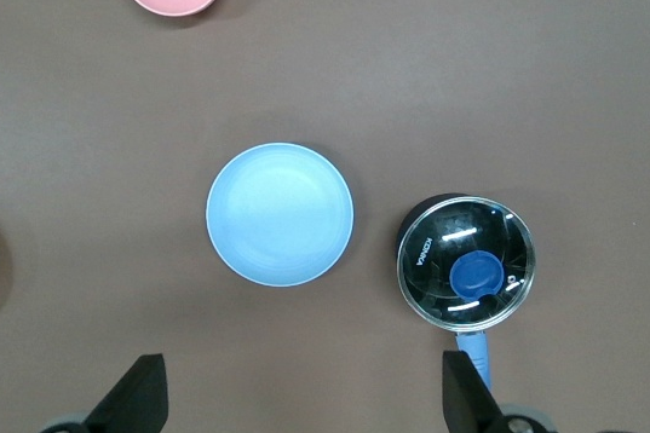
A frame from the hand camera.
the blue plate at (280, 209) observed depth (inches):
25.9
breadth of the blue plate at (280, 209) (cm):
19.9
